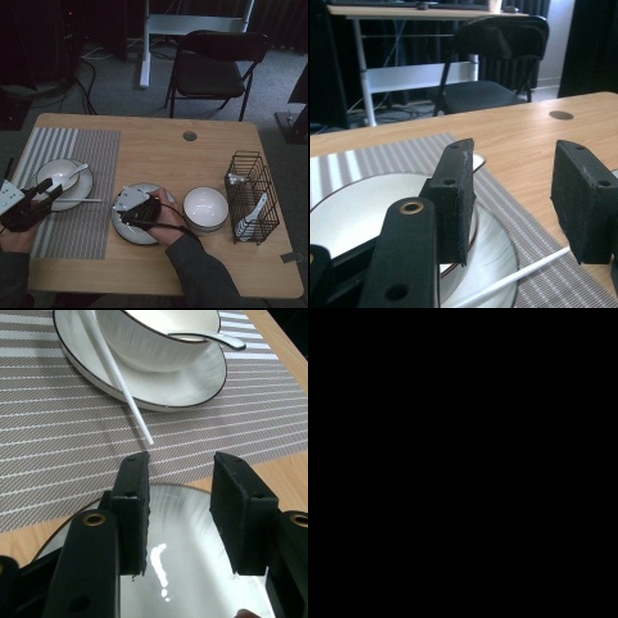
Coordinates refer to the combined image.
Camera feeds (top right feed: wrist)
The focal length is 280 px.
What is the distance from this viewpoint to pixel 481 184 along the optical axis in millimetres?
349

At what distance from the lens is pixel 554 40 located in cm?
259.0

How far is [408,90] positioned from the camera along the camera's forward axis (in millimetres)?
2162

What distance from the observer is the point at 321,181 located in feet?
1.161

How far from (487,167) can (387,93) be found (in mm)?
1845

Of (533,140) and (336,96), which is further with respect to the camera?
(336,96)

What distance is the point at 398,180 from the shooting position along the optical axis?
23.6cm

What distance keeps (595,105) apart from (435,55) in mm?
1638

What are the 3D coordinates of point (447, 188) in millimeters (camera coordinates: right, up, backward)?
(-4, -9, -75)

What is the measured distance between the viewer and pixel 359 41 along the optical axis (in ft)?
5.202

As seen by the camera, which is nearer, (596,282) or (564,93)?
(596,282)

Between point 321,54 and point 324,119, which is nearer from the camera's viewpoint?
point 321,54

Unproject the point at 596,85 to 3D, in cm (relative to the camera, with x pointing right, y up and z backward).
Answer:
(76.4, 39.5, -153.8)

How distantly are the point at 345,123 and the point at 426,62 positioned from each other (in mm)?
751

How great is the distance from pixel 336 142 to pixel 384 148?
8.0 centimetres

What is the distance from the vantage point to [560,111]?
1.892ft

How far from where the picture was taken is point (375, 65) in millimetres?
1895
